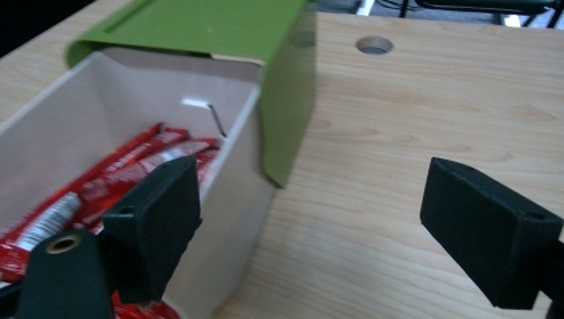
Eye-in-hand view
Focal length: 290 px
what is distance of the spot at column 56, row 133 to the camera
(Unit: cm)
18.6 cm
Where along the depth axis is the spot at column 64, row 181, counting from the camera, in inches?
7.7 in
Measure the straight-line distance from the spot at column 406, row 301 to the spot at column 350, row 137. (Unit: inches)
6.0 in
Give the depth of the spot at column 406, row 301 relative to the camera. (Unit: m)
0.193 m
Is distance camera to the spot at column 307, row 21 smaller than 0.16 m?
no
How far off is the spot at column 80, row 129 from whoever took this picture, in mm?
200 mm
